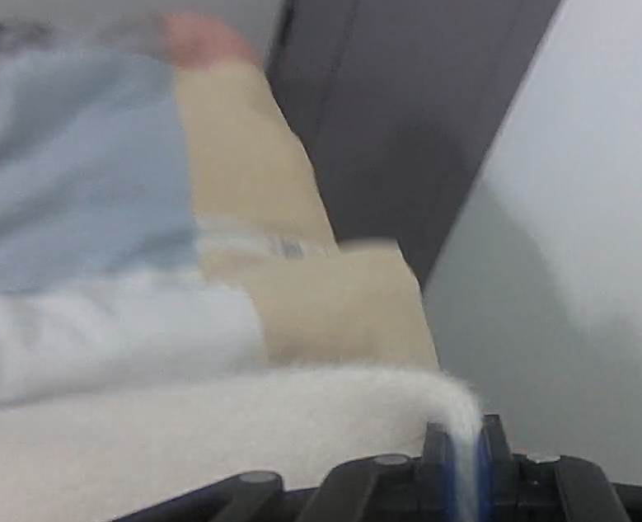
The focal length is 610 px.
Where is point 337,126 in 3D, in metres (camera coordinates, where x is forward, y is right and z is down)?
(1.266, 0.029, -0.276)

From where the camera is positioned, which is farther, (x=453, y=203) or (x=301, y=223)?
(x=453, y=203)

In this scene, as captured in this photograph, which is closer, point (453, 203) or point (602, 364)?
point (602, 364)

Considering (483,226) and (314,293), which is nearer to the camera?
(314,293)

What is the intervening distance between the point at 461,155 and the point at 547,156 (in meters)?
0.181

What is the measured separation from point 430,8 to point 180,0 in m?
0.734

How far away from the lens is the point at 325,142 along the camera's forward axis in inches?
51.92

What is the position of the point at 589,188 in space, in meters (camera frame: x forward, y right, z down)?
(0.677, 0.311, -0.088)

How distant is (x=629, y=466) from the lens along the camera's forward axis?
2.159 feet

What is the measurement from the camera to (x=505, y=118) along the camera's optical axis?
31.48 inches

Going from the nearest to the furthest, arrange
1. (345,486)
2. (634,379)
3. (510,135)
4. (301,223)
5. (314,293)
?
(345,486) → (314,293) → (301,223) → (634,379) → (510,135)

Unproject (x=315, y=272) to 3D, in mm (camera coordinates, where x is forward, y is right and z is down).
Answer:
(310, -3, 6)

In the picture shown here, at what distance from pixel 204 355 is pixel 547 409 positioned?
2.092 feet

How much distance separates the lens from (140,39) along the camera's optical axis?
1.608 ft

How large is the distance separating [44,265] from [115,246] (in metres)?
0.045

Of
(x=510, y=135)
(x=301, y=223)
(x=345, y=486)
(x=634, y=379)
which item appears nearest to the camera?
(x=345, y=486)

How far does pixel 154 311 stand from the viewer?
0.284m

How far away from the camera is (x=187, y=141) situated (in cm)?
42.6

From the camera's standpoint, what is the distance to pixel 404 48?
1.013 metres

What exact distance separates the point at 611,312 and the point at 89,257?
1.879 ft

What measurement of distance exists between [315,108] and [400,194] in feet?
1.293

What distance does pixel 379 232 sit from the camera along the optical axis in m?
1.148

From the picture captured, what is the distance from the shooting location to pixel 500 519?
92 millimetres
